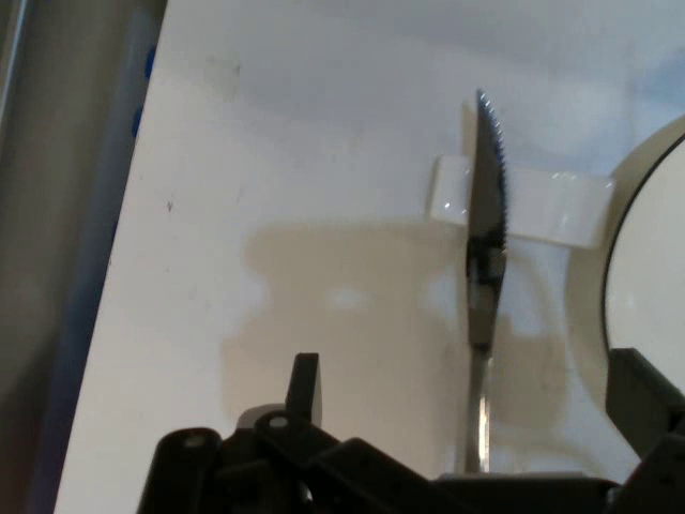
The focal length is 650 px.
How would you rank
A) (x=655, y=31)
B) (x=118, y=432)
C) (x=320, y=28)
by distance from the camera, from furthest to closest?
(x=118, y=432) → (x=320, y=28) → (x=655, y=31)

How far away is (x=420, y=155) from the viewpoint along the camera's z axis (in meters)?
0.31

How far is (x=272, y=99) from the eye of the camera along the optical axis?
32.4 cm

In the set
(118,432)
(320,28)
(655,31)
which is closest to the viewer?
(655,31)

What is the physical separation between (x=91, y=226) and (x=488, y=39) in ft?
1.57

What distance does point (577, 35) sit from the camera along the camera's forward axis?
292 millimetres

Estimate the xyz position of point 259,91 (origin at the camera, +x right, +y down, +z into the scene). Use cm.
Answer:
(-4.2, -8.3, 32.6)

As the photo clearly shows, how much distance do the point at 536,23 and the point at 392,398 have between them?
189 mm

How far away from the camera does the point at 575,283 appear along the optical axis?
297 millimetres

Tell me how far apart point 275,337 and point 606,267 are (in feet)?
0.53

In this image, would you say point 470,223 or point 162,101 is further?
point 162,101

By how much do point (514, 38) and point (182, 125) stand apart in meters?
0.17

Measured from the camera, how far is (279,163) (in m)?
0.33

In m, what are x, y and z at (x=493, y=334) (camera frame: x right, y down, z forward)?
(0.071, 0.037, 0.304)

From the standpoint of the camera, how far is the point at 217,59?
33.0cm

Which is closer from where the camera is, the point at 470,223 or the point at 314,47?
the point at 470,223

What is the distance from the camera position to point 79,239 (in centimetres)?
64.6

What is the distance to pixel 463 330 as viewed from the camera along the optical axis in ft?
1.02

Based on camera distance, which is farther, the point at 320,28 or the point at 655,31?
the point at 320,28

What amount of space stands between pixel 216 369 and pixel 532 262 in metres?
0.17

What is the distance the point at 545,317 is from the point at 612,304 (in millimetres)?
31

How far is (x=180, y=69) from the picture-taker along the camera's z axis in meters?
0.34

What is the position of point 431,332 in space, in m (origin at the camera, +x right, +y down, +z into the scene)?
(0.043, 0.037, 0.313)
